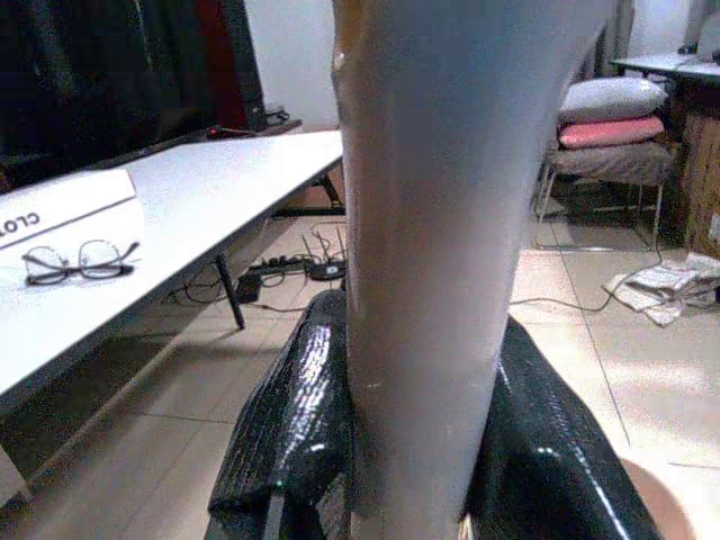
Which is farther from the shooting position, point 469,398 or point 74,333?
point 74,333

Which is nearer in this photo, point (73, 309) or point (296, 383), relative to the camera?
point (296, 383)

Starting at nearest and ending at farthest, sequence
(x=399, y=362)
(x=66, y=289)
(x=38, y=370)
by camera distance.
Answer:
(x=399, y=362) → (x=38, y=370) → (x=66, y=289)

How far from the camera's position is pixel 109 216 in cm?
72.9

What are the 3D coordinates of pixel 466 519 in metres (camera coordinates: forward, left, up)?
(0.079, -0.017, -0.043)

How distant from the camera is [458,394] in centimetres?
5.7

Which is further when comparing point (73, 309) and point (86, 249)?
point (86, 249)

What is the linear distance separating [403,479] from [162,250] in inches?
21.46

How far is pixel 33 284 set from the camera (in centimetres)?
50.3

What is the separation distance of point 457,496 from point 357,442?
18mm

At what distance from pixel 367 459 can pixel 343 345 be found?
1.7 cm

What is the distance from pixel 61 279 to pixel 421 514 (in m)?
0.560

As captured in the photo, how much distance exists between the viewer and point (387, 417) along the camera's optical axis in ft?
0.198

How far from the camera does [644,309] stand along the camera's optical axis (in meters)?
1.322

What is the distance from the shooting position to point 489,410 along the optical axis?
65mm

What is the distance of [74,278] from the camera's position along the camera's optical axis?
50.2cm

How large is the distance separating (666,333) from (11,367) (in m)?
1.391

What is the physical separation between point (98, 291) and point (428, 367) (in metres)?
0.501

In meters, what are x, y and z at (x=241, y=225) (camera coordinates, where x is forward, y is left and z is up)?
(0.601, 0.163, 0.059)

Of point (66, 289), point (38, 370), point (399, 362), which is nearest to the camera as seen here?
point (399, 362)

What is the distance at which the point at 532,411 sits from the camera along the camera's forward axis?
62mm

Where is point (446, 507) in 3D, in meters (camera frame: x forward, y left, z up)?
(0.069, -0.012, -0.036)

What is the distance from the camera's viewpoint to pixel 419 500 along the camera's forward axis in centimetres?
6.7
